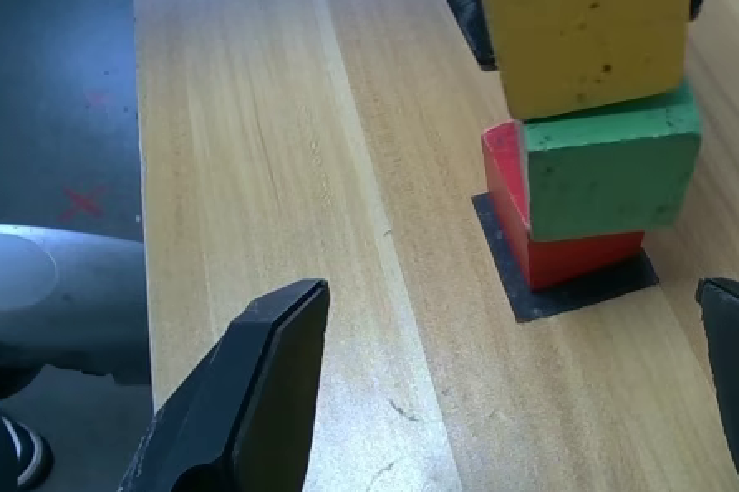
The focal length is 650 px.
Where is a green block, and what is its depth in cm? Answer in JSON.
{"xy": [607, 169], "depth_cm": 14.6}
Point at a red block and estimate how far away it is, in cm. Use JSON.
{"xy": [550, 262], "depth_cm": 19.7}
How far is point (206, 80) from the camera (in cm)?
28.3
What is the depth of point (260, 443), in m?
0.09
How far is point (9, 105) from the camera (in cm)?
150.4
